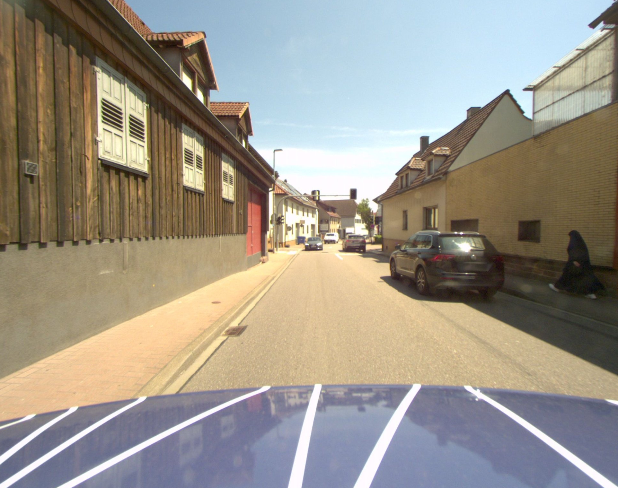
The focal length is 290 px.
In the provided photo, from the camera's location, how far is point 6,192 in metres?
2.97

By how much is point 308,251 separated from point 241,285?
742 inches

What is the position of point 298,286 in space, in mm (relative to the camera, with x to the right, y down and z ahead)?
(-334, 1378, 9630)

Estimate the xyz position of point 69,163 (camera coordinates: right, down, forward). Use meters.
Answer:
(-2.94, -1.00, 3.69)

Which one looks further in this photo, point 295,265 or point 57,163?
point 295,265

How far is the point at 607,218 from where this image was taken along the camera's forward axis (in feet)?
20.9

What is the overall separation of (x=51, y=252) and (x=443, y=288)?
623cm

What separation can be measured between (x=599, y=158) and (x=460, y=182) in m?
6.56

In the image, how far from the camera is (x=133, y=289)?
5.02 meters

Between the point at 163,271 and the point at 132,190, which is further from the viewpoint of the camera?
the point at 163,271

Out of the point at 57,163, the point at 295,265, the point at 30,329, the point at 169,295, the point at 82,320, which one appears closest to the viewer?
the point at 30,329

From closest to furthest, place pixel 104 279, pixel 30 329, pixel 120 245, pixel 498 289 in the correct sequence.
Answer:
pixel 30 329 → pixel 104 279 → pixel 120 245 → pixel 498 289

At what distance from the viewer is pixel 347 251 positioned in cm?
2505

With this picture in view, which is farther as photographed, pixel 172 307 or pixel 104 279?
pixel 172 307

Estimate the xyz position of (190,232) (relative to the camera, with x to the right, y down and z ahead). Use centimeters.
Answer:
(-277, -27, 695)

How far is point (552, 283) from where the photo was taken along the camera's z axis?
8.04 meters

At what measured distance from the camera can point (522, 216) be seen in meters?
9.10

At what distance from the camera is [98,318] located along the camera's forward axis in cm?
427

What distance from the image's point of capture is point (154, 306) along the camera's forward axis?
18.1 feet

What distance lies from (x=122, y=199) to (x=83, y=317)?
1782 millimetres

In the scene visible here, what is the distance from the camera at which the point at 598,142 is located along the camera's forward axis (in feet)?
21.4

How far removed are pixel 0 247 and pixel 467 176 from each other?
1404cm

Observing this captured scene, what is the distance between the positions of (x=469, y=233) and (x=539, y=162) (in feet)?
16.6
